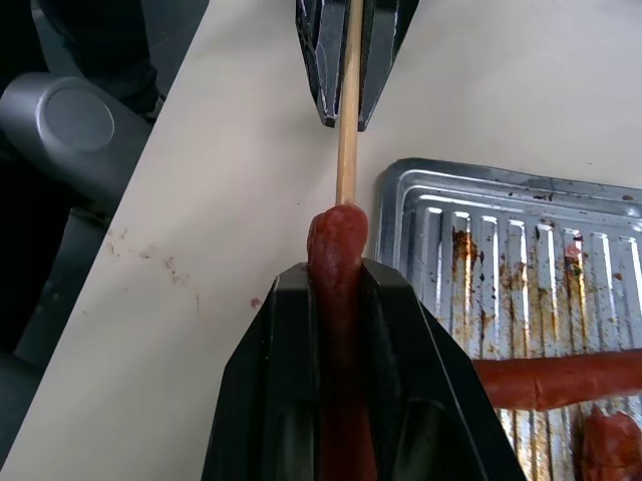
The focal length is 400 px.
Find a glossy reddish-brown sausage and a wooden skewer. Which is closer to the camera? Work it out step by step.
Glossy reddish-brown sausage: pixel (549, 383), depth ~ 14.3 cm
Wooden skewer: pixel (348, 114), depth ~ 11.0 cm
Depths: 11.0 < 14.3
Closer: wooden skewer
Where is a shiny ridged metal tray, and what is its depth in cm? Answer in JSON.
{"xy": [523, 261], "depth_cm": 17.5}
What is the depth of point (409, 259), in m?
0.171
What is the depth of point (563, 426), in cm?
15.1
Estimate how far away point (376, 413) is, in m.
0.069
